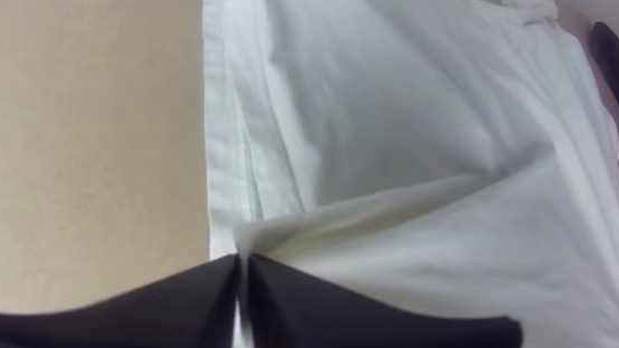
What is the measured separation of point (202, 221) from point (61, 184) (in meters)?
0.072

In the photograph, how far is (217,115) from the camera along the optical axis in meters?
0.200

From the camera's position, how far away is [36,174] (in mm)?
151

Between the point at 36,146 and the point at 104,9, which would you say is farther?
the point at 104,9

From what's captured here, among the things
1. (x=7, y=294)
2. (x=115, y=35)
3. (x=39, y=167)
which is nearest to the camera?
(x=7, y=294)

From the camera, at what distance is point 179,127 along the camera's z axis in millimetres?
190

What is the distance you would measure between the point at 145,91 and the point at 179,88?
0.063 feet

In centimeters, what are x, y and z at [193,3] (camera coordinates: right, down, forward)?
(-7.2, -11.1, 22.3)

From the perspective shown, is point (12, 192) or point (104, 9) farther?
point (104, 9)

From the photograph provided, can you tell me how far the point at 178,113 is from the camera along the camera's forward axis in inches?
7.56

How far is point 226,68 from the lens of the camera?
0.215 metres

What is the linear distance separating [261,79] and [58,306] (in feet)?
0.536

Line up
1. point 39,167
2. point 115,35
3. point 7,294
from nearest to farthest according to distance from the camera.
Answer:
point 7,294
point 39,167
point 115,35

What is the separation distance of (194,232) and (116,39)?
0.123 metres

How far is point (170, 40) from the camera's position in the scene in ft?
0.677

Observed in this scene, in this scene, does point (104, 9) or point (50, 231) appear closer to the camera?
point (50, 231)

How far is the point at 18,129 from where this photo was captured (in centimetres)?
15.3

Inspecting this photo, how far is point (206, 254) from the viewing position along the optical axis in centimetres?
17.2

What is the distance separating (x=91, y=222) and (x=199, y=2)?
0.156 meters

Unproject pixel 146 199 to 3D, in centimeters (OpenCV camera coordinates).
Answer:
(-7.7, 1.3, 17.0)

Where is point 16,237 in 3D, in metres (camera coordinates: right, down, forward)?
(-0.133, 0.031, 0.137)

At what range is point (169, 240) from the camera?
168 millimetres
